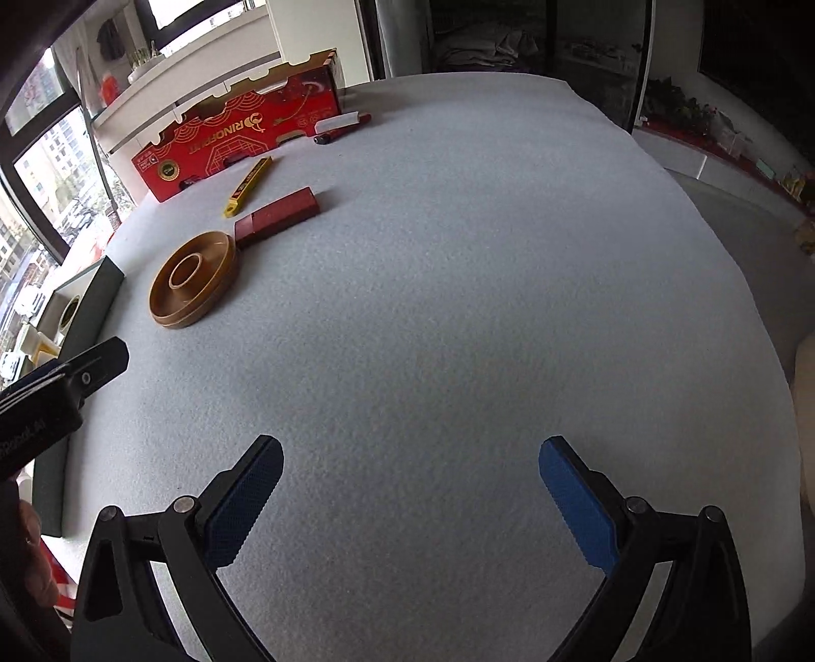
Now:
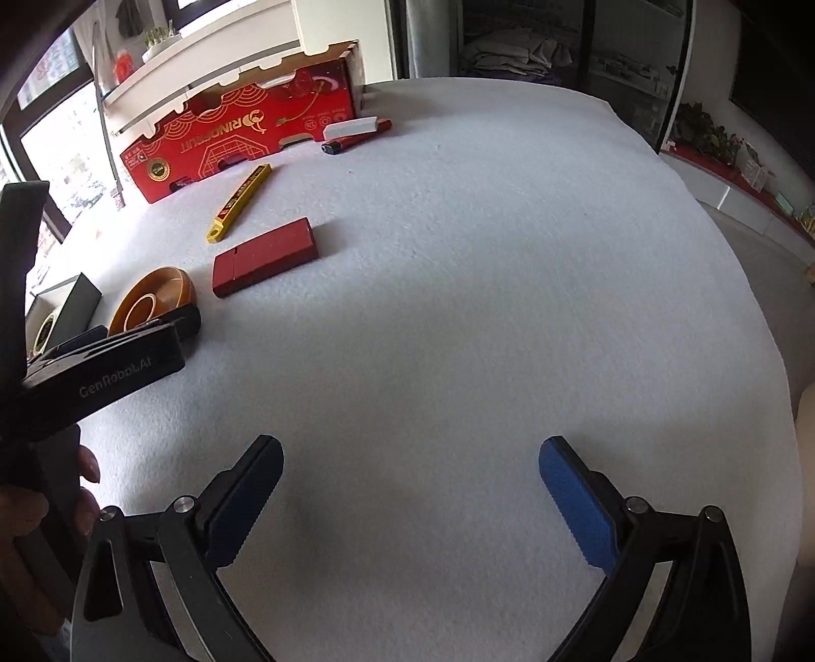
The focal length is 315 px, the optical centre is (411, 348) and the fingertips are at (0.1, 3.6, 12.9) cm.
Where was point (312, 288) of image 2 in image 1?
[314, 249]
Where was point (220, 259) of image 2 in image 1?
[239, 224]
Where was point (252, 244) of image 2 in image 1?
[266, 209]
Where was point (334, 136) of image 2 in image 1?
[324, 129]
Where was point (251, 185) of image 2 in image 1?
[258, 172]
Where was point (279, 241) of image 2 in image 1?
[288, 204]
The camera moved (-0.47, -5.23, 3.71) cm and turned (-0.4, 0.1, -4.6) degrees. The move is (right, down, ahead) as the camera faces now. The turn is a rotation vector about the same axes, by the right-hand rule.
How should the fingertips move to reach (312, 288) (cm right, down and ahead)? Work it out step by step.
Same point in image 1: (314, 249)
Lens distortion: too large to triangulate
Estimated depth ≈ 16.0 cm
Right of the camera ≈ -5.3 cm
Down from the camera ≈ -3.2 cm
Offset = (right, down, depth) - fingertips = (-5.3, -3.2, 16.0) - (0.1, 3.6, 12.9) = (-5.4, -6.8, 3.1) cm
Between the fingers? no
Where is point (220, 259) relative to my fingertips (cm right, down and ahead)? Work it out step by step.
Same point in image 1: (239, 224)
Lens distortion: too large to triangulate
Estimated depth ≈ 16.7 cm
Right of the camera ≈ -12.1 cm
Down from the camera ≈ -5.6 cm
Offset = (right, down, depth) - fingertips = (-12.1, -5.6, 16.7) - (0.1, 3.6, 12.9) = (-12.2, -9.2, 3.8) cm
Between the fingers? no
